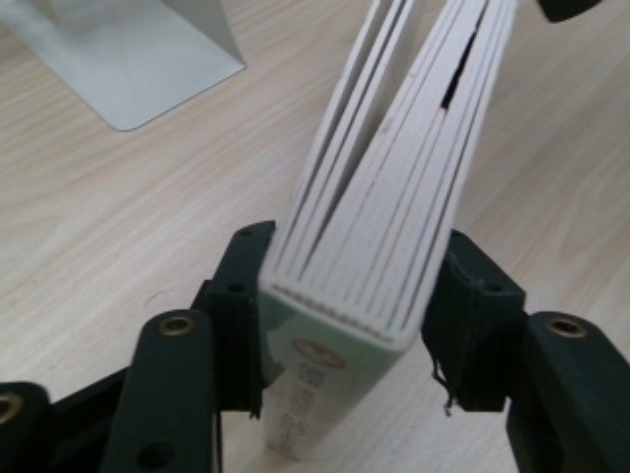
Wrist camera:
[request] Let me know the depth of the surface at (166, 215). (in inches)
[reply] 7.6 inches
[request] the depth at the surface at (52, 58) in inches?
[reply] 9.3 inches
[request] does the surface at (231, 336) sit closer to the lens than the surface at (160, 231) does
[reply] yes
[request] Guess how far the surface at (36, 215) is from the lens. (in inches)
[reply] 7.4 inches
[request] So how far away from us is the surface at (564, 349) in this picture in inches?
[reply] 2.6 inches
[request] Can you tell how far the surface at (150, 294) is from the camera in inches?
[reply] 6.9 inches
